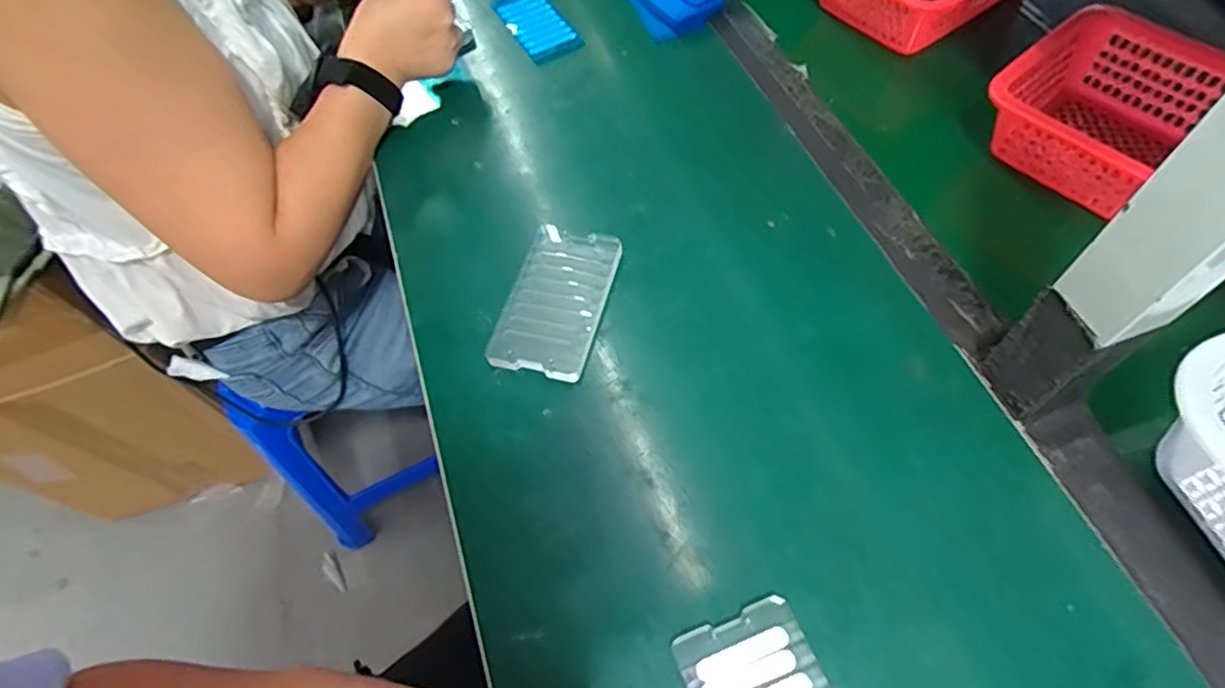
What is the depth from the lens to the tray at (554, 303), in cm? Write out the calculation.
Edge pixels: (597, 233), (548, 378)
True span across the view ~ 11.2 cm
Span in pixels = sqrt((597 - 548)**2 + (378 - 233)**2) = 153 px
Focal length ~ 650 px
Distance from the camera = focal length * true span / span in pixels = 650 * 11.2 / 153 = 47.6 cm
